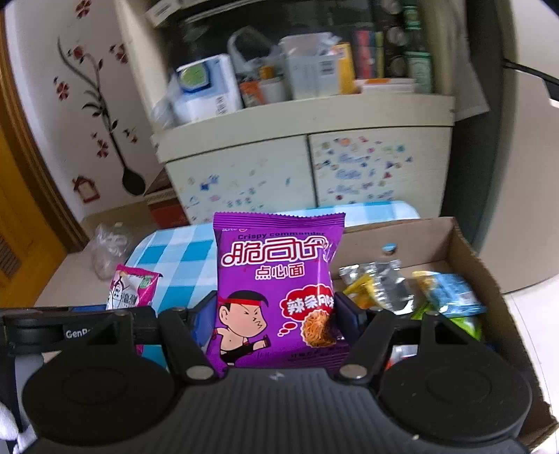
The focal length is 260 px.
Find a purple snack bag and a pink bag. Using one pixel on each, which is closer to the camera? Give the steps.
Purple snack bag: pixel (276, 279), depth ≈ 12.9 cm
Pink bag: pixel (133, 290), depth ≈ 20.5 cm
Depths: 12.9 < 20.5
Closer to the camera: purple snack bag
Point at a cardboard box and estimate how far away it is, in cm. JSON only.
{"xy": [468, 251], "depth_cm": 25.0}
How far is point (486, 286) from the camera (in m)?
0.214
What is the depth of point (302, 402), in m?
0.046
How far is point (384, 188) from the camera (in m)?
0.444
